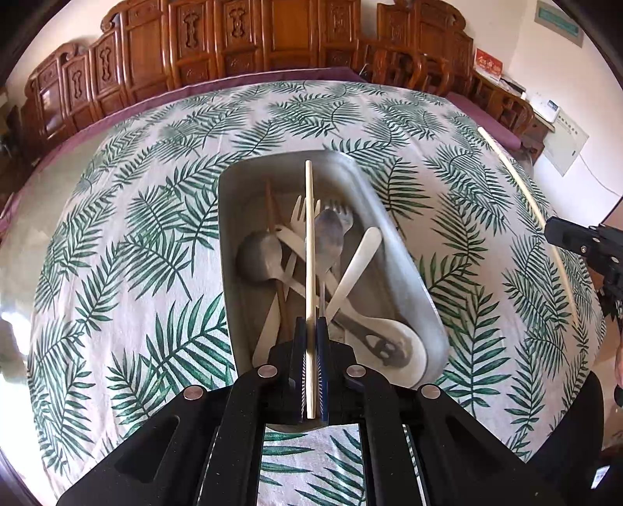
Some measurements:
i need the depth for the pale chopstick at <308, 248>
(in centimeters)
14.6 centimeters
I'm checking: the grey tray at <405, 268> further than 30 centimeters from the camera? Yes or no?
No
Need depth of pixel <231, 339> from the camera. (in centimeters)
12.1 centimeters
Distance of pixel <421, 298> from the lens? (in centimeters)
14.5 centimeters
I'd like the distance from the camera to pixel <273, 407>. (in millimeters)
67 millimeters
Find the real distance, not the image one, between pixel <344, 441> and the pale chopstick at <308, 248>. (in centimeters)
13.9 centimeters
